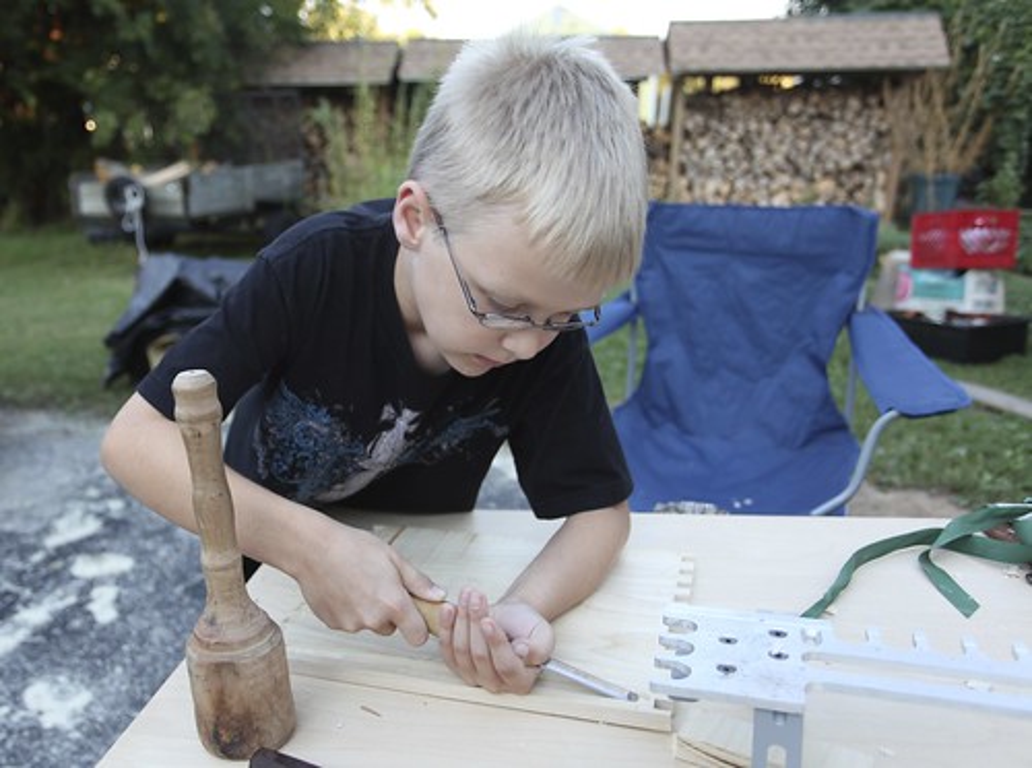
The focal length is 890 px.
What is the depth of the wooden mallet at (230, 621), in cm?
67.1
